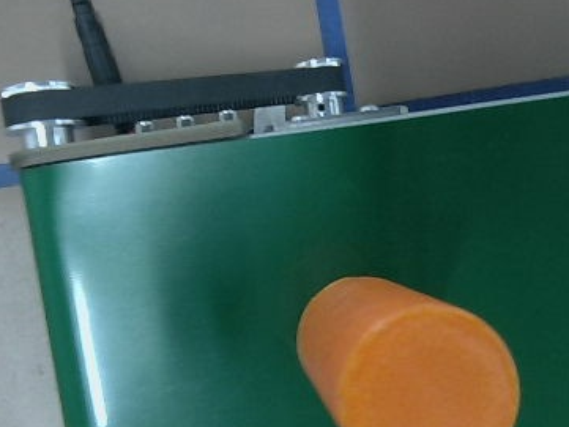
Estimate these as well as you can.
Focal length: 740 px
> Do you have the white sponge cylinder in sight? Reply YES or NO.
NO
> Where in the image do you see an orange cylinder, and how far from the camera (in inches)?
column 407, row 383, 6 in
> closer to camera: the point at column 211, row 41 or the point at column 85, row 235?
the point at column 85, row 235
